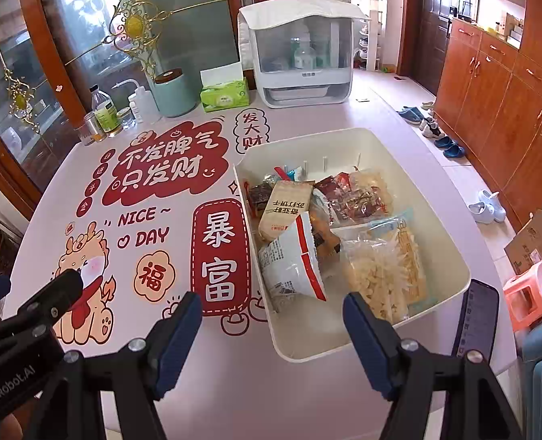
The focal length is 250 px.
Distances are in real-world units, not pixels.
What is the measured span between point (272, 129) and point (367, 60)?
2922mm

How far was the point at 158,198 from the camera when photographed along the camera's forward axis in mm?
465

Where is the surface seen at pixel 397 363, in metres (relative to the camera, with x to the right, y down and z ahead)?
(0.044, 0.049, 0.066)

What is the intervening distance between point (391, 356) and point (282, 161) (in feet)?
1.20

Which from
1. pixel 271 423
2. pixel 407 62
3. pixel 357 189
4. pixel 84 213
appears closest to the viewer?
pixel 271 423

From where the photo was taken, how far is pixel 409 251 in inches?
10.91

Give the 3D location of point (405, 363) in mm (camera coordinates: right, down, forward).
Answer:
(47, 50, 66)

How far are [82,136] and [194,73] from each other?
0.47 metres

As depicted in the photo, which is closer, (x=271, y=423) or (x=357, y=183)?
(x=271, y=423)

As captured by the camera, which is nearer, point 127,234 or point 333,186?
point 333,186

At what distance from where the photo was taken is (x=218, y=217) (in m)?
0.42

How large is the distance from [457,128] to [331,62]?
1746 millimetres

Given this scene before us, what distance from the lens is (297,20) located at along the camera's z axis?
429 millimetres

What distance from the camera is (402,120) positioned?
0.55 meters

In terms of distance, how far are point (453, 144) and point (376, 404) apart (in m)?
2.04

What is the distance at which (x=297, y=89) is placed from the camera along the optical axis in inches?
22.61

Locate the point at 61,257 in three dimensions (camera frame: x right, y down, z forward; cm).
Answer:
(-47.7, 7.9, 40.4)

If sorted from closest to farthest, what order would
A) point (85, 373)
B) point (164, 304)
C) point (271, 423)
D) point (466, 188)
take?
point (85, 373) < point (271, 423) < point (164, 304) < point (466, 188)

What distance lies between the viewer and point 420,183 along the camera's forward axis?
0.42 m

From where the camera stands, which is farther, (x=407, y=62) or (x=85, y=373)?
(x=407, y=62)

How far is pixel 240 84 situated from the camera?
61.0cm

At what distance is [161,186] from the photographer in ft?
1.59

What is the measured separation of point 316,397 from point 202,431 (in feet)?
0.51
